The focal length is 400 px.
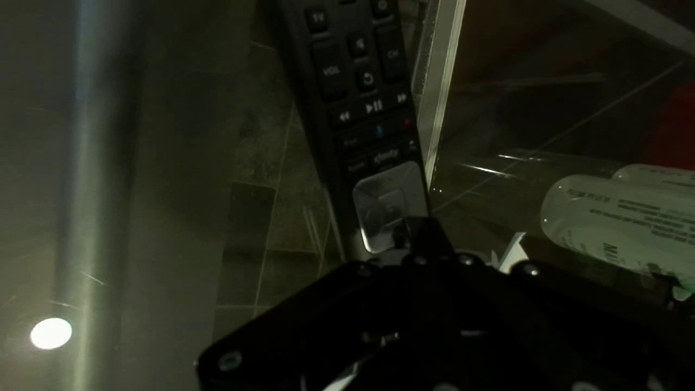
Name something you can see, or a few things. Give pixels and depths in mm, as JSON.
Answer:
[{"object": "remote", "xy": [353, 108], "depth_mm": 151}]

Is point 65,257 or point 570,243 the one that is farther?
point 570,243

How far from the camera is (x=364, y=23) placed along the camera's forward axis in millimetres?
146

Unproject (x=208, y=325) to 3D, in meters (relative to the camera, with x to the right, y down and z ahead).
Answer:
(-0.064, 0.058, 0.181)

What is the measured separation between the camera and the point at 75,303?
0.511 feet

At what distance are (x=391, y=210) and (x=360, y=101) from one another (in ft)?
0.15

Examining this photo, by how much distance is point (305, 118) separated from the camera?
0.15 meters

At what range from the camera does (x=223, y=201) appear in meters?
0.17

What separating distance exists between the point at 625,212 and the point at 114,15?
0.25 m

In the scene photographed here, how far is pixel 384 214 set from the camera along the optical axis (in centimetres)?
16.7

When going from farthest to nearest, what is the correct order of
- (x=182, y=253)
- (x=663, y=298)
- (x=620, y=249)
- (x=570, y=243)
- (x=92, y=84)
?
(x=663, y=298)
(x=570, y=243)
(x=620, y=249)
(x=182, y=253)
(x=92, y=84)

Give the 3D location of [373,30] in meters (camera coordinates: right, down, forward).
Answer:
(0.009, -0.062, 0.149)

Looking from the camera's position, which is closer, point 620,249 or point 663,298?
point 620,249

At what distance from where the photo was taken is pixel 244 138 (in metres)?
0.17

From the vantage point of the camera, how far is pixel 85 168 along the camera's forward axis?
14.6 cm

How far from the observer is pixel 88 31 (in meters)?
0.14

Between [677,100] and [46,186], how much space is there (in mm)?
443

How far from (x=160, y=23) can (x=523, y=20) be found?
0.21 metres
